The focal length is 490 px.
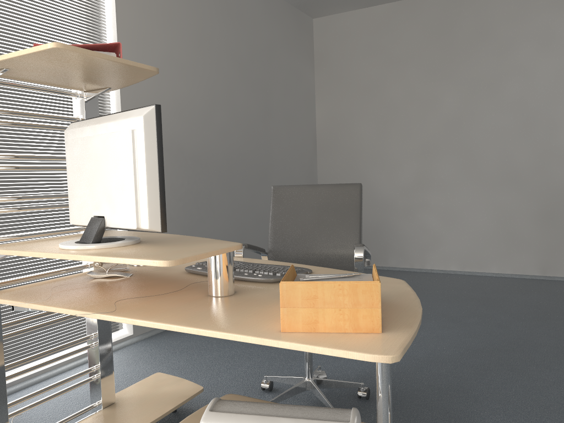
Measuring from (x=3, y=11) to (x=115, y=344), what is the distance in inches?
81.9

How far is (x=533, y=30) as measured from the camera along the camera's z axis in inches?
188

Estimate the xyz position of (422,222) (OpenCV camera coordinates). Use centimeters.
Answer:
(156, 12, 542)

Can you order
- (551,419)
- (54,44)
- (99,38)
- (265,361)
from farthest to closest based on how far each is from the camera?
(99,38), (265,361), (551,419), (54,44)

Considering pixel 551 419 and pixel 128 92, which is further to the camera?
pixel 128 92

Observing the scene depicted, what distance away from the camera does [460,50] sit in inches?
201

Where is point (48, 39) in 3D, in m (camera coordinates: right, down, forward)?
(-1.37, -1.01, 2.87)

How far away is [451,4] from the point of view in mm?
5111

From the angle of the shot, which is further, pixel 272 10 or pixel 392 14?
pixel 392 14

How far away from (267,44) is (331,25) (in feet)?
3.97

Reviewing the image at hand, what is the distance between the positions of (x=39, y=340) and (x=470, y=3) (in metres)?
4.93

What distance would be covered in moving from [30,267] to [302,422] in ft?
6.89

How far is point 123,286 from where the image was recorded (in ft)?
5.46

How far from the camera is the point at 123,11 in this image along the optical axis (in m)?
3.27

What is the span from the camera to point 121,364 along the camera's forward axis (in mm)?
2933

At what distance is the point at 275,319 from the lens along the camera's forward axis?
121 cm

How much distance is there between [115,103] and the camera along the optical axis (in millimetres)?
3273

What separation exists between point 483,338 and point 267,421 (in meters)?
2.32

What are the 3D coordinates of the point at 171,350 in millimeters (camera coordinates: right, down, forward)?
(-713, 898, 3153)

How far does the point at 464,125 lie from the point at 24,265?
4300mm

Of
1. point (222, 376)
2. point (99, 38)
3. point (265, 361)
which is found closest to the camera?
point (222, 376)

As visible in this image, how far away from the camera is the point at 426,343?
10.2 feet
